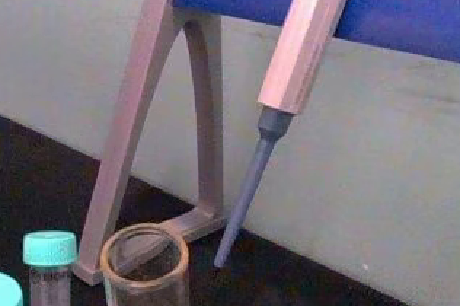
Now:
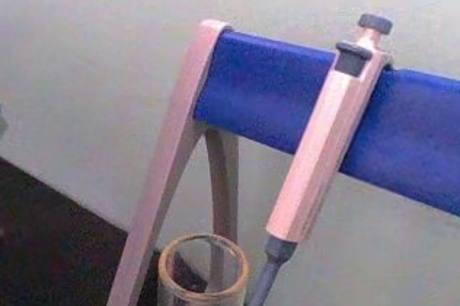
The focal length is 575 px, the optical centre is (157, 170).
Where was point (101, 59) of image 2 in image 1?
out of view
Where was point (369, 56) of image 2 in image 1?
out of view
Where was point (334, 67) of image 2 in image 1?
out of view
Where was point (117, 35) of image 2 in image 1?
out of view
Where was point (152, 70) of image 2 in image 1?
out of view
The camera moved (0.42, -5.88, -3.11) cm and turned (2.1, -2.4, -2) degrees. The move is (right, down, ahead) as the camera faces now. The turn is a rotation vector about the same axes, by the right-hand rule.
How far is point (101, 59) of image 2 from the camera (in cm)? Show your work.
In image 1: out of view, so can't triangulate
Depth by eye ≈ 68.2 cm
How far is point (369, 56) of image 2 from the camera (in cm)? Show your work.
In image 1: out of view, so can't triangulate
Depth by eye ≈ 30.9 cm
